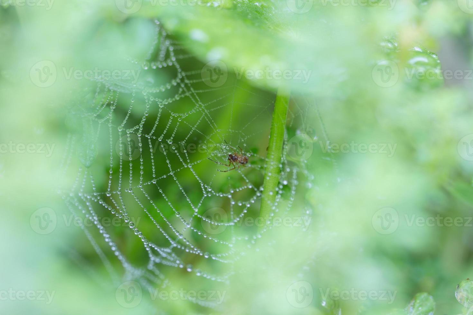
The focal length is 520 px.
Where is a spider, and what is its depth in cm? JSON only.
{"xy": [234, 159], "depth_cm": 14.6}
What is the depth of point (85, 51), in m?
0.134
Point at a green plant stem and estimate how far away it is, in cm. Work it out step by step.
Position in the image: (274, 152)
Edges: (262, 229), (283, 87)
Span in the image = √((283 − 262)² + (229 − 87)²) = 144 px
Physical span ≈ 3.2 cm
Depth = focal length × physical span / span in the image = 520 × 3.2 / 144 = 11.6 cm
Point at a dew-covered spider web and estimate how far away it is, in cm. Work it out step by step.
Position in the image: (174, 169)
Edges: (157, 22), (190, 301)
Span in the image = √((190 − 157)² + (301 − 22)²) = 281 px
Physical span ≈ 7.7 cm
Depth = focal length × physical span / span in the image = 520 × 7.7 / 281 = 14.2 cm
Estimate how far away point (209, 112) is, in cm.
14.5
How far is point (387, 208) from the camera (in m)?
0.137
